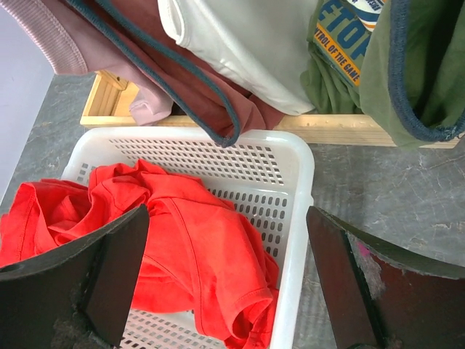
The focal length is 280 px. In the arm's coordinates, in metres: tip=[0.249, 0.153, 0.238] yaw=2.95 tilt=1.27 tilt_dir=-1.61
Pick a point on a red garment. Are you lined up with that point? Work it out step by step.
Red garment: pixel (207, 265)
Where the gripper would land if it went straight down: (285, 242)
Offset right in the picture ≈ -0.103 m
Offset up in the picture ≈ -0.013 m
Picture right, in the arm's axes = (cos(yaw), sin(yaw)) = (cos(2.95), sin(2.95)) = (-0.982, 0.190)
Picture up, in the arm's axes = (-sin(yaw), cos(yaw)) = (-0.190, -0.982)
Move = offset right × picture right + offset up × picture up = -0.103 × (-0.982, 0.190) + (-0.013) × (-0.190, -0.982) = (0.104, -0.007) m
Target = tip + move = (0.249, 0.153) + (0.104, -0.007) = (0.353, 0.146) m
Distance to move = √(0.104² + (-0.007)²) = 0.104 m
Lined up (within 0.02 m)? 0.104 ≥ 0.02, so no
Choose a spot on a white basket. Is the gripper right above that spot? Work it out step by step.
White basket: pixel (264, 174)
Where the gripper would land if it went straight down: (285, 242)
Offset right in the picture ≈ -0.038 m
Offset up in the picture ≈ 0.096 m
Picture right, in the arm's axes = (cos(yaw), sin(yaw)) = (cos(2.95), sin(2.95)) = (-0.982, 0.190)
Picture up, in the arm's axes = (-sin(yaw), cos(yaw)) = (-0.190, -0.982)
Move = offset right × picture right + offset up × picture up = -0.038 × (-0.982, 0.190) + 0.096 × (-0.190, -0.982) = (0.019, -0.101) m
Target = tip + move = (0.249, 0.153) + (0.019, -0.101) = (0.268, 0.052) m
Distance to move = √(0.019² + (-0.101)²) = 0.103 m
Lined up (within 0.02 m)? 0.103 ≥ 0.02, so no
